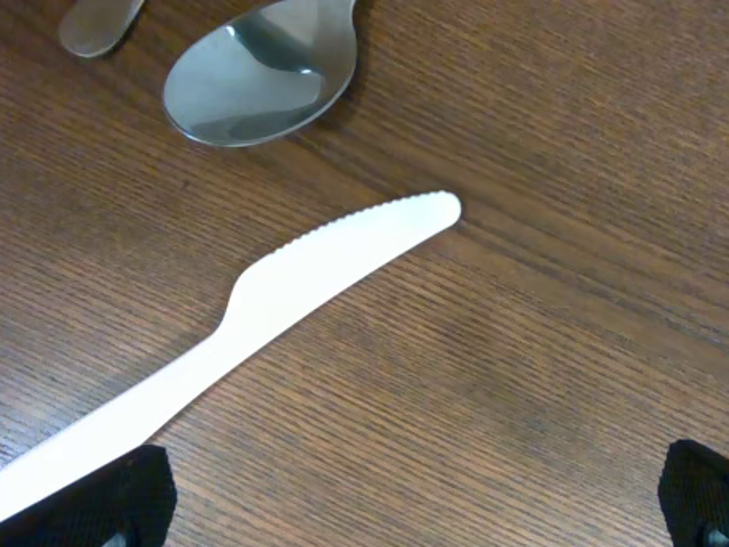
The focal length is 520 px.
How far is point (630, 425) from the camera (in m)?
0.159
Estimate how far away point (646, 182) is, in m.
0.163
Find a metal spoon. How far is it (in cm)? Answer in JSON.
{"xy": [257, 78], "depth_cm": 15.0}
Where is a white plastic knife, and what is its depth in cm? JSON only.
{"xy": [308, 271], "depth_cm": 16.0}
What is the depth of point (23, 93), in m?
0.167
